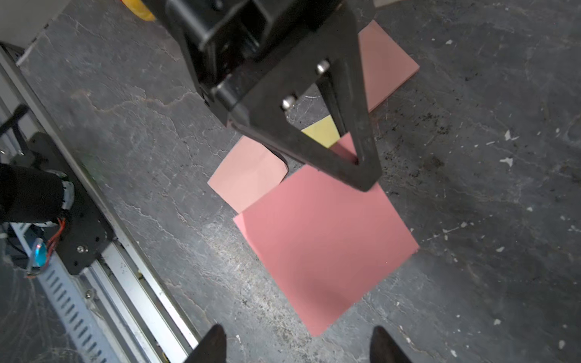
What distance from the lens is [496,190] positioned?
244 mm

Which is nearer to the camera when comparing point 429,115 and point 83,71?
point 429,115

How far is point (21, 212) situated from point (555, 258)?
0.546 m

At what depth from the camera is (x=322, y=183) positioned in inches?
5.50

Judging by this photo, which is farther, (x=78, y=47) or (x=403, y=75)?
(x=78, y=47)

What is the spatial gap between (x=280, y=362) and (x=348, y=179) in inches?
8.83

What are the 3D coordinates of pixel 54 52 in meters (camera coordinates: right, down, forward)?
(-0.359, -0.183, 0.414)

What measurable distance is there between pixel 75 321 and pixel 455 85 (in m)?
0.514

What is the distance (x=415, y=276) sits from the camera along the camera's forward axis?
24.8 cm

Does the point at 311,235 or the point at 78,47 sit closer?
the point at 311,235

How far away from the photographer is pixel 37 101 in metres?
0.407

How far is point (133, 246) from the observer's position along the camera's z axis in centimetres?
32.9

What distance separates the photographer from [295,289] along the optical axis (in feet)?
0.453

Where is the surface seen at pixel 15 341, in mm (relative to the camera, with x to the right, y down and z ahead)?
(-352, 193, 338)

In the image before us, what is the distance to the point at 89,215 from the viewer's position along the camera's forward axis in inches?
13.23

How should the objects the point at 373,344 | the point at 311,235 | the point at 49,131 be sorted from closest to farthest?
the point at 373,344 < the point at 311,235 < the point at 49,131

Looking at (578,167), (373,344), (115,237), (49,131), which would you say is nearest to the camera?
(373,344)

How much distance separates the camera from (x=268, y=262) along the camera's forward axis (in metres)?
0.137

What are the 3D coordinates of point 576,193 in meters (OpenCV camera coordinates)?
(0.267, 0.011, 0.228)

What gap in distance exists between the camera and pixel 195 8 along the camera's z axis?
0.254 ft

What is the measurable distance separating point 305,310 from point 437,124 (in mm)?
231

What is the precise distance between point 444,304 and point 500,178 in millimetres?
128

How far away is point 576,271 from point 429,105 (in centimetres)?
19.4
